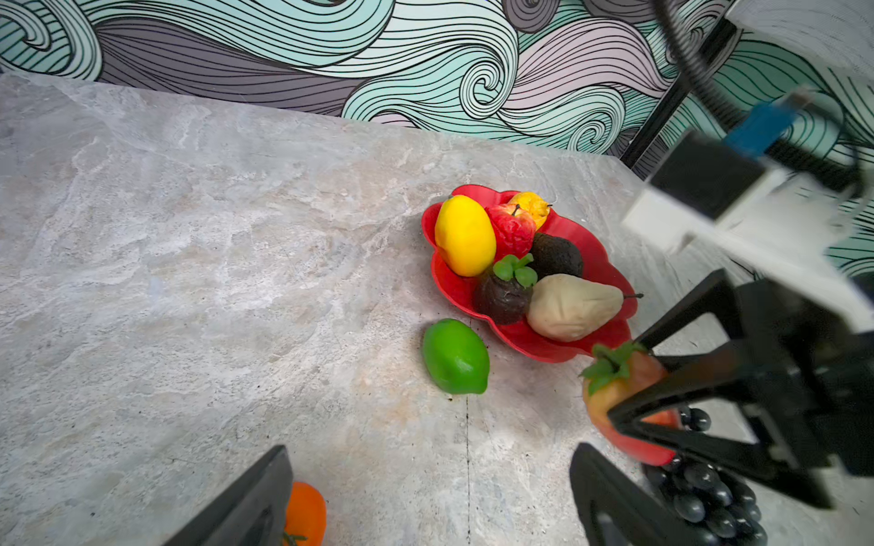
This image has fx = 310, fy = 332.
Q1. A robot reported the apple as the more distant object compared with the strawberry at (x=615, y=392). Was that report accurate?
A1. Yes

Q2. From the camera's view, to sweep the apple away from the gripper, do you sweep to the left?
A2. No

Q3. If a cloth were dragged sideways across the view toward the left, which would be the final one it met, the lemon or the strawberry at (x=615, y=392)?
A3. The lemon

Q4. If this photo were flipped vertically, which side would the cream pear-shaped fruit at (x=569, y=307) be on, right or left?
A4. Right

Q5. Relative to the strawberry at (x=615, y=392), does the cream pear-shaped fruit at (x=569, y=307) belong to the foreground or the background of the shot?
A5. The background

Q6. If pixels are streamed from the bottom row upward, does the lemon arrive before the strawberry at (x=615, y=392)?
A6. No

